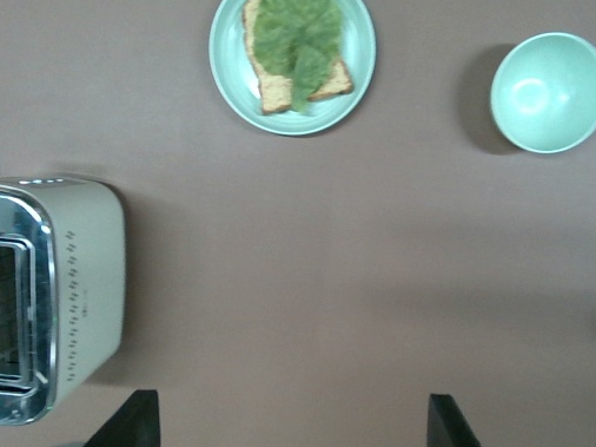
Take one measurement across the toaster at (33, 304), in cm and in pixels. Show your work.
Actual size: about 25.4 cm
Edges: (33, 178), (33, 420)
Size in the image = 420 - 178 = 242 px
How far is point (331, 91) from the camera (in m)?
0.56
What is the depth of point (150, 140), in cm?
59.3
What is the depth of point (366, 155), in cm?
59.4
